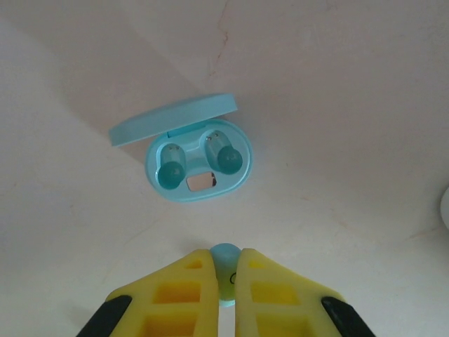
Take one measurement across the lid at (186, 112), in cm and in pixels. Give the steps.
Real span: about 5.4 cm
Endpoints: (109, 136), (233, 98)
Span in the image = sqrt((233 - 109)^2 + (136 - 98)^2) = 130 px
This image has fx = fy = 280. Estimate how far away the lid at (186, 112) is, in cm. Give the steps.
Distance = focal length * real span / span in the image = 280 * 5.4 / 130 = 11.6 cm
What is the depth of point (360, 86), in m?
0.140
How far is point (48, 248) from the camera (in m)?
0.192
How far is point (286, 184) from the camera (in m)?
0.157
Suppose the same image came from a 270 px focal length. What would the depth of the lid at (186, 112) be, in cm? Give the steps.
Distance = focal length * real span / span in the image = 270 * 5.4 / 130 = 11.2 cm
